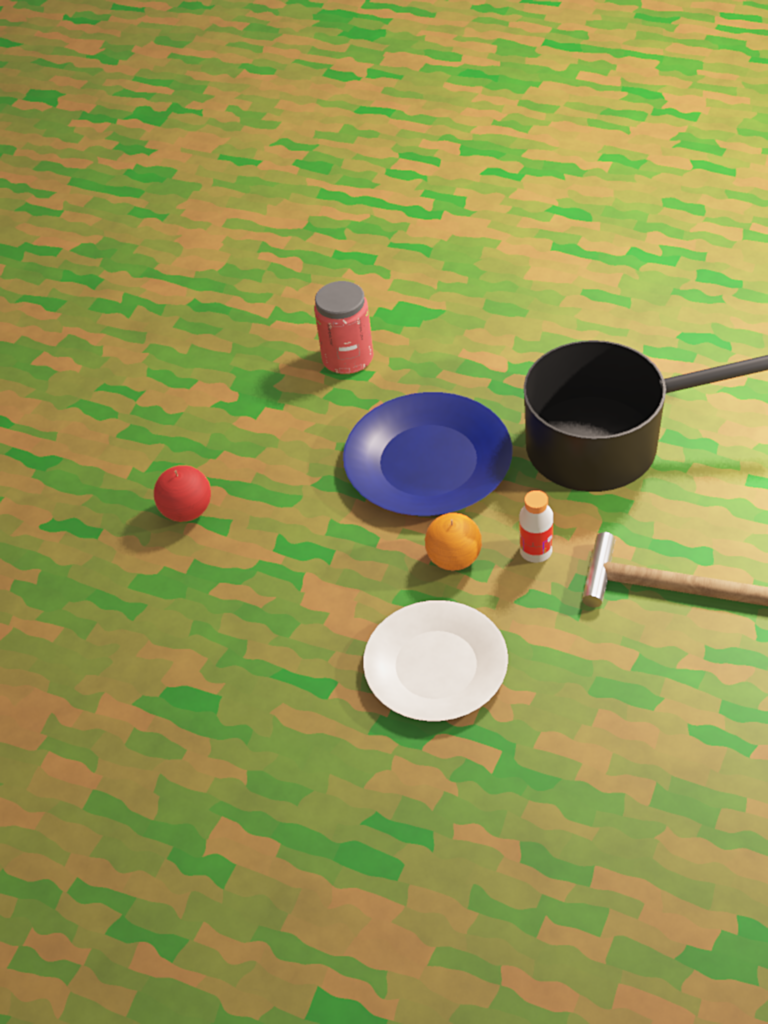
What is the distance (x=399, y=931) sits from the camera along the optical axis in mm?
1484

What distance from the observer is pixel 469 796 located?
1.587m

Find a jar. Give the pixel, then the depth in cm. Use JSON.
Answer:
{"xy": [343, 327], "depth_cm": 200.9}

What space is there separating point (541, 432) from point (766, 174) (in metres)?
0.834

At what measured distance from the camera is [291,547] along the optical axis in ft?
6.120

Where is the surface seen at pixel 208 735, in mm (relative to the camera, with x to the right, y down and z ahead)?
(-224, 285, 1673)

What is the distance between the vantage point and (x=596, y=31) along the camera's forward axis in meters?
2.698

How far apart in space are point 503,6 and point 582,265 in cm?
88.2

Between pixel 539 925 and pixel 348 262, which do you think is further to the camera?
pixel 348 262

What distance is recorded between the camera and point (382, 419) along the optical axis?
6.547ft

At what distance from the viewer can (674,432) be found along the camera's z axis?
1949mm

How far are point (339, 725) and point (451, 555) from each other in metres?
0.277

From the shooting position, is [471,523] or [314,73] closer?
[471,523]

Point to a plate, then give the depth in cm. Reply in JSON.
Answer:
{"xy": [435, 660], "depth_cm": 171.5}

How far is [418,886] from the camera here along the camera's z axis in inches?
59.72

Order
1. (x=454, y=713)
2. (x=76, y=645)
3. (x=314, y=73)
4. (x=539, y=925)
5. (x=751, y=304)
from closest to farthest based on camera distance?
(x=539, y=925) → (x=454, y=713) → (x=76, y=645) → (x=751, y=304) → (x=314, y=73)

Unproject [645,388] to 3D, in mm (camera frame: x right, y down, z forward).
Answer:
(385, -182, 1930)

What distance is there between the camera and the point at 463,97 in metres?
2.580

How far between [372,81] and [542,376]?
1.006 metres
